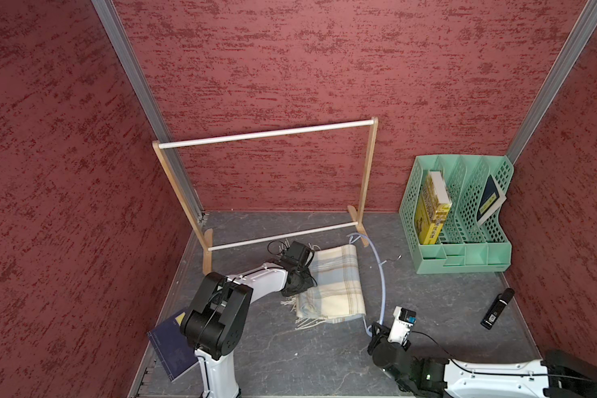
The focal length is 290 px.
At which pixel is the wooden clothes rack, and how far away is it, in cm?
(209, 249), 108.7 cm
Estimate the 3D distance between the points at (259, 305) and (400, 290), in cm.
47.8
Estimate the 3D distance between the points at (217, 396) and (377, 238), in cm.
76.7
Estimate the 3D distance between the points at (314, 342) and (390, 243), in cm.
47.9
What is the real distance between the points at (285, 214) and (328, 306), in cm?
48.5
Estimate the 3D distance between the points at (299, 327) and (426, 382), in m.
0.427
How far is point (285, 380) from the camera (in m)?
0.820
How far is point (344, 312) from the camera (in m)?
0.900
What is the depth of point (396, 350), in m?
0.616
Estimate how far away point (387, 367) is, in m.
0.611
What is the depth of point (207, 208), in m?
1.261
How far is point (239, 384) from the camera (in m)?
0.815
